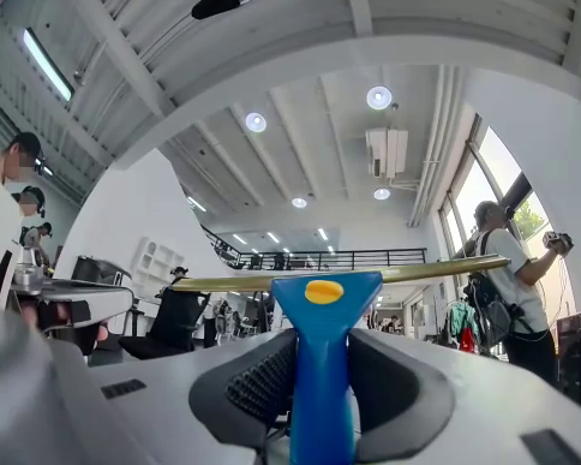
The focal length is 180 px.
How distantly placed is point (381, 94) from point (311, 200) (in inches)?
214.94

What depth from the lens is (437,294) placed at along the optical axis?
13.942 ft

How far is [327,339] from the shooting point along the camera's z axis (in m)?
0.098

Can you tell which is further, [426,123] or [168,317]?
[426,123]

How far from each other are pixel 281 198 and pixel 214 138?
12.505ft

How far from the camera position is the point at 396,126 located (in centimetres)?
416.3

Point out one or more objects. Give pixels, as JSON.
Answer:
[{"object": "squeegee", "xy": [322, 410]}]

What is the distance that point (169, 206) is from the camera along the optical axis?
4066 mm

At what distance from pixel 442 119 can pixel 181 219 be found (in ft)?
21.703

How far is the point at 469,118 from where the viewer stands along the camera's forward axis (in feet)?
7.647

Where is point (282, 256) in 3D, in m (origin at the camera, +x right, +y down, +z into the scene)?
(-0.360, 1.076, 8.126)

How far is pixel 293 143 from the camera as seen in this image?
5.836m

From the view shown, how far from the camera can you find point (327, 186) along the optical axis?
736.8 cm

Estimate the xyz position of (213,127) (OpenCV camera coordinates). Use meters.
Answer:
(-2.777, -3.596, 5.764)

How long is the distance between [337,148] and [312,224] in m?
3.319

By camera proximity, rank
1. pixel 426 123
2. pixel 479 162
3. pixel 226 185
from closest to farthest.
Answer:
pixel 479 162, pixel 426 123, pixel 226 185

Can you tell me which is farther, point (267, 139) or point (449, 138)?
point (267, 139)

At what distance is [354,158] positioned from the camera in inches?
227.79
